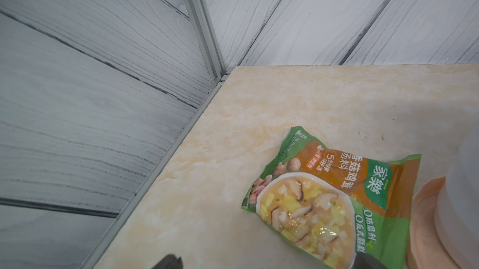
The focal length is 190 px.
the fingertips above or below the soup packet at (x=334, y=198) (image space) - below
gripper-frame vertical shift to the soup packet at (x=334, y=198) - down 3cm
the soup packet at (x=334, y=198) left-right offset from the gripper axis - right 7cm
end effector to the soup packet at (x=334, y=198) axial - 8cm
